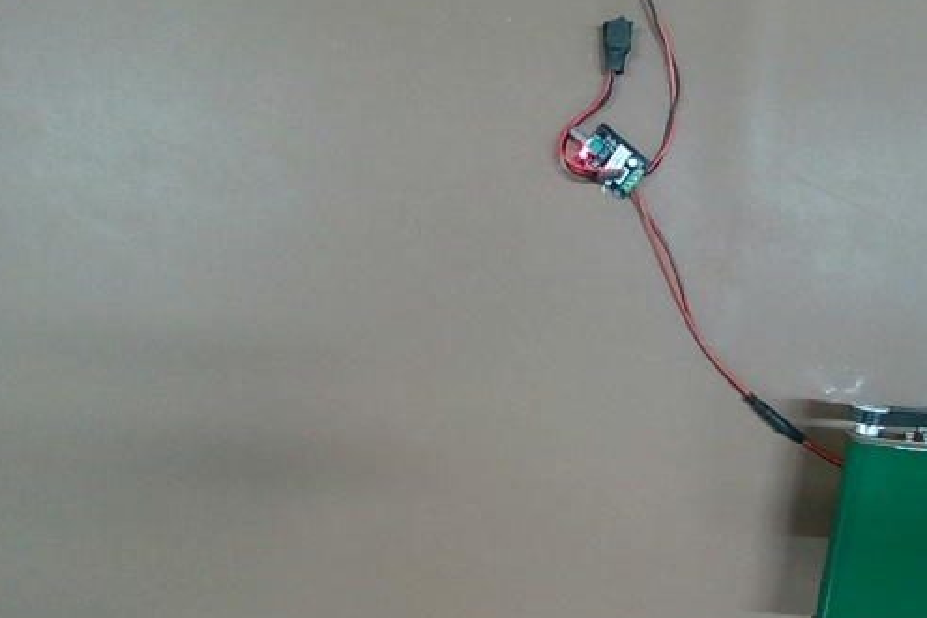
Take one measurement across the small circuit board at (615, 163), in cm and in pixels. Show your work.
Real size ≈ 5.1 cm
Endpoints: (587, 135), (635, 183)
Size in pixels = √((635 − 587)² + (183 − 135)²) = 68 px
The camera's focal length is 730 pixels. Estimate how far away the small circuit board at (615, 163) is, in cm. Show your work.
Depth = focal length × real size ÷ size in pixels = 730 × 5.1 ÷ 68 = 54.7 cm
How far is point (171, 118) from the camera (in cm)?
54.7
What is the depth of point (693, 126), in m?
0.558
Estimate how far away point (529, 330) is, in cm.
58.1
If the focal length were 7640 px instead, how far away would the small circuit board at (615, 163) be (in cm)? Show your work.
Depth = focal length × real size ÷ size in pixels = 7640 × 5.1 ÷ 68 = 573.0 cm
